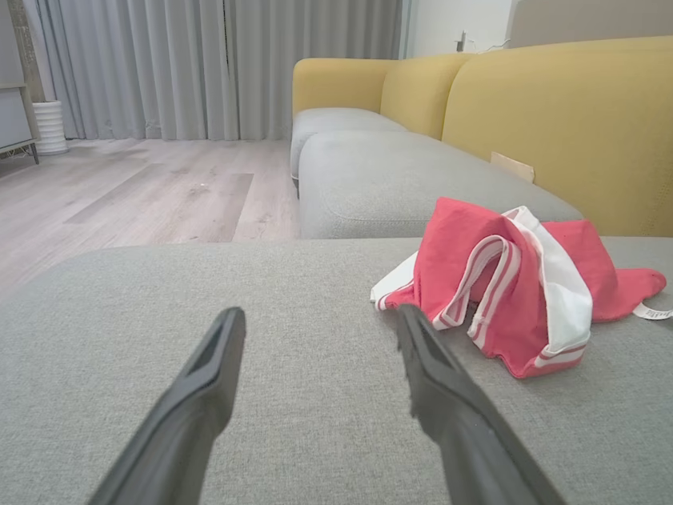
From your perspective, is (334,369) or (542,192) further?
(542,192)

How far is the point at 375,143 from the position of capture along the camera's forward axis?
1327mm

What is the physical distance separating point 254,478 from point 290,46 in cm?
386.8

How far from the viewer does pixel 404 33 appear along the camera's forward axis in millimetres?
3448

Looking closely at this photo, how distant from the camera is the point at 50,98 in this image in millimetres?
3290

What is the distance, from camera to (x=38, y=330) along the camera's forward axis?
0.323m

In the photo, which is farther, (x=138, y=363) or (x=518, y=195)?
(x=518, y=195)

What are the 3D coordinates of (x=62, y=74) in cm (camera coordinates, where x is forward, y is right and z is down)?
(336.3, -240.8, -156.6)

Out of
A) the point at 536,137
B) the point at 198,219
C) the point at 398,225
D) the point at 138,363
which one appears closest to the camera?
the point at 138,363

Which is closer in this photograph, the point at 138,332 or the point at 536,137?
the point at 138,332

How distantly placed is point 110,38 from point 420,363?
4.213m

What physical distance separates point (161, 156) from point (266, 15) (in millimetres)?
1562

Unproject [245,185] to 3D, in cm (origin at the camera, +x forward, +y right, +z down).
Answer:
(221.6, -51.6, -37.8)

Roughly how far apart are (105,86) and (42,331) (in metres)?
3.943

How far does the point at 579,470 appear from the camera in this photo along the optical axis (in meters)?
0.220

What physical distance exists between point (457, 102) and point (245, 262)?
142.8 cm

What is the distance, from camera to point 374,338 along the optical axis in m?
0.312

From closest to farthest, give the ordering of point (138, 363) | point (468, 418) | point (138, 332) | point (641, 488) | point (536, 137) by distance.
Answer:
1. point (468, 418)
2. point (641, 488)
3. point (138, 363)
4. point (138, 332)
5. point (536, 137)

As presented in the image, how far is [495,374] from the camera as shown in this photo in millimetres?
280

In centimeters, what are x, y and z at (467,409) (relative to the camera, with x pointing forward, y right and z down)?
(7.2, 2.5, 2.9)

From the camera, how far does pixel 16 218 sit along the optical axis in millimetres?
1614

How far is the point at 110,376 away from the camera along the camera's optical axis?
0.878 ft

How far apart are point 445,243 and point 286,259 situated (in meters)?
0.197
